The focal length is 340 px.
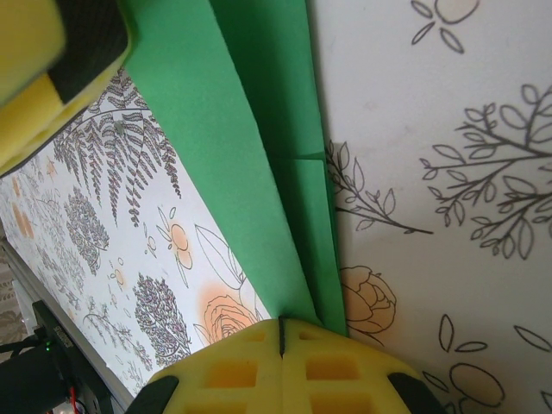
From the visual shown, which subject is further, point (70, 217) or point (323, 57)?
point (70, 217)

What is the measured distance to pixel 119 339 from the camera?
214 mm

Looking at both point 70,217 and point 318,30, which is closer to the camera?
point 318,30

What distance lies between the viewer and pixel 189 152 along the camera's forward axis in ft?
0.27

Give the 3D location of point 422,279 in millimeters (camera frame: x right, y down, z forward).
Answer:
(27, 14, 63)

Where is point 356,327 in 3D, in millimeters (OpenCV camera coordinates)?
(18, 28, 77)

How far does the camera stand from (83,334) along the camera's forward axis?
292 mm

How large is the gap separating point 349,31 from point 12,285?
27.36 inches

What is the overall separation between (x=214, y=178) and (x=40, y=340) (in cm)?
39.6

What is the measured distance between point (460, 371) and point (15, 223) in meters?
0.47

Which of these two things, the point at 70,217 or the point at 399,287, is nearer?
the point at 399,287

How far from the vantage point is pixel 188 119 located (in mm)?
78

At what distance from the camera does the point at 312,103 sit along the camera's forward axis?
67 mm

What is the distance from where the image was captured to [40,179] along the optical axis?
24.8 cm

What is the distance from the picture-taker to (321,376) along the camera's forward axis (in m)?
0.07

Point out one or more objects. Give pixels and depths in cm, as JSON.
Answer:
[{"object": "folded layers", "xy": [259, 130], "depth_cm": 7.0}]

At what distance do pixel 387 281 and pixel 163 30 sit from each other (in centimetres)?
6.9

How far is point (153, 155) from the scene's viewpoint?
0.397ft
